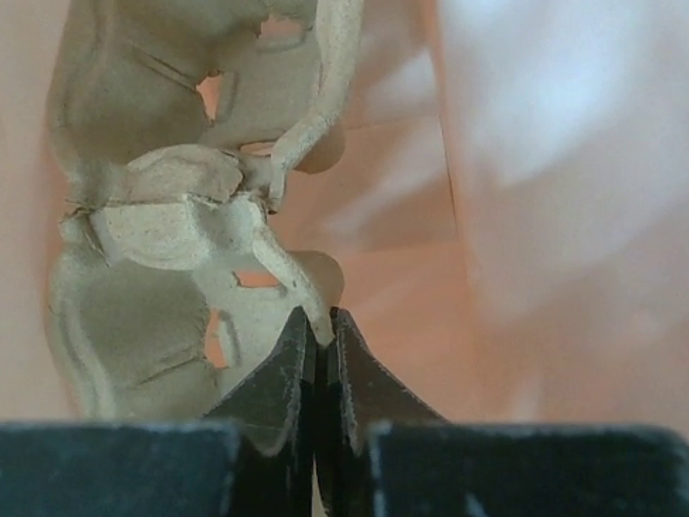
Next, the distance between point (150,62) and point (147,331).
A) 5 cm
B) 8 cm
B) 8 cm
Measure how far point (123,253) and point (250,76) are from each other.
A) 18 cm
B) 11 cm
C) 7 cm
C) 7 cm
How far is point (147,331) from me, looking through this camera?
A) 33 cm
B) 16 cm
B) 16 cm
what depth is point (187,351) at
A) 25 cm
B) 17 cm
B) 17 cm
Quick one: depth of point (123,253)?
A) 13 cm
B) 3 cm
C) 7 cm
A) 13 cm
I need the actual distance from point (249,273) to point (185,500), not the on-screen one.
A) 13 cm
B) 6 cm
A) 13 cm
